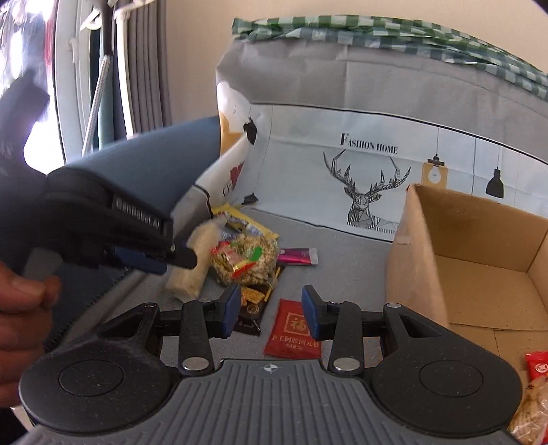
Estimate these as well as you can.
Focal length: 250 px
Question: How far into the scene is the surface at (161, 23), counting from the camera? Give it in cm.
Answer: Roughly 67.0 cm from the viewpoint.

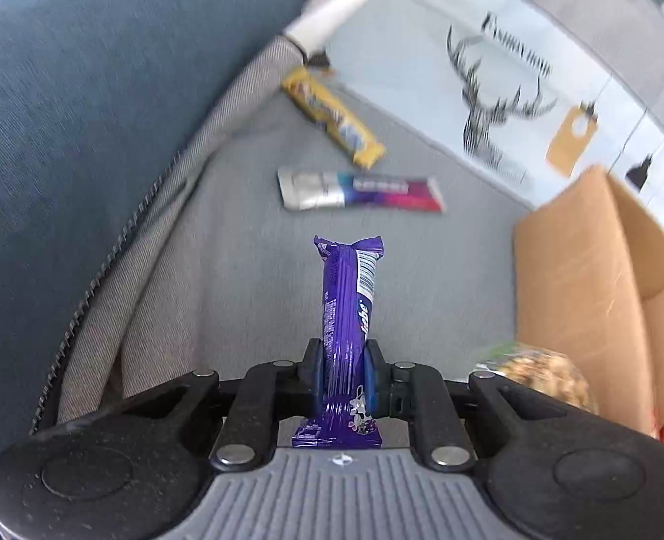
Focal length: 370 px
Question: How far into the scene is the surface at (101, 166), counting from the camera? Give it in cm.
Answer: Roughly 12.9 cm from the viewpoint.

